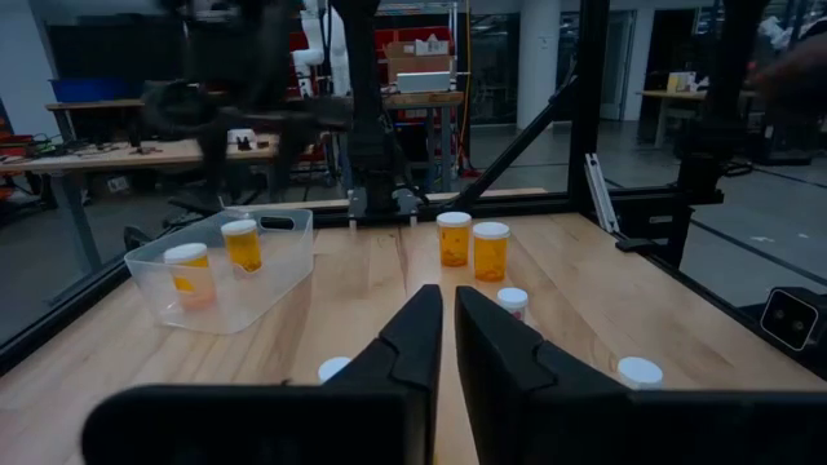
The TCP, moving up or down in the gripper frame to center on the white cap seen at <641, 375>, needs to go 122 millimeters down.
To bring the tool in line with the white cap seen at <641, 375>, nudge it right.
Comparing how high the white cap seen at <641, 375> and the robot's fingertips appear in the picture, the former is lower.
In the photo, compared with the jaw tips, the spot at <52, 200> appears higher.
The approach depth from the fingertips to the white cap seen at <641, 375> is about 128 millimeters.
